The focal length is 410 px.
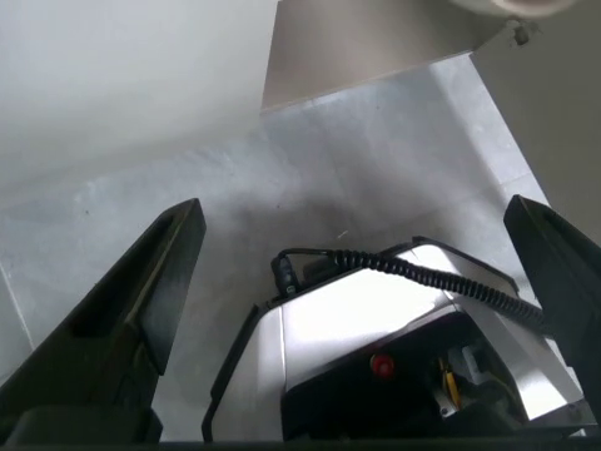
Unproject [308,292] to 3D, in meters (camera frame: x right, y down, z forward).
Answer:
(0.010, 0.079, 0.479)

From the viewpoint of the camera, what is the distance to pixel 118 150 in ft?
1.604

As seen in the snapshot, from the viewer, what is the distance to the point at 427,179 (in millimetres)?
765

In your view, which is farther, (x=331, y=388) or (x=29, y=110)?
(x=331, y=388)

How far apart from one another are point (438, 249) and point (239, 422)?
32.0 cm

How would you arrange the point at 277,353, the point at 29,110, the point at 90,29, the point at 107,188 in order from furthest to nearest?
1. the point at 107,188
2. the point at 277,353
3. the point at 29,110
4. the point at 90,29

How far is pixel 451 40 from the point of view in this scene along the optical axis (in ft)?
2.123

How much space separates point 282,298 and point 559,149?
18.54 inches

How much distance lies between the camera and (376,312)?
49.2 centimetres

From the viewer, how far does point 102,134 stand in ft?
1.368

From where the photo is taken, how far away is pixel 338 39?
615 millimetres

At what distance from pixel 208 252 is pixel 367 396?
1.151 ft

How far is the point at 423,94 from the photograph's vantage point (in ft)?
2.507

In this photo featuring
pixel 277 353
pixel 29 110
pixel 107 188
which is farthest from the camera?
pixel 107 188

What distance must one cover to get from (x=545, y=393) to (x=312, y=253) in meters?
0.372

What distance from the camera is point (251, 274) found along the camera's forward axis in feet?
2.334

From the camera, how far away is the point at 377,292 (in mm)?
489

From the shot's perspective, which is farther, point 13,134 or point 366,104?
point 366,104

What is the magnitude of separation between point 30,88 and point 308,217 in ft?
1.623

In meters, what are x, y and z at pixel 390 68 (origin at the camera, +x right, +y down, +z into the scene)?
(0.141, -0.245, 0.631)

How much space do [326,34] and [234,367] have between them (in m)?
0.485

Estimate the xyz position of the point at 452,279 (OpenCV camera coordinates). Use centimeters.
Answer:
(19.2, 6.9, 50.0)
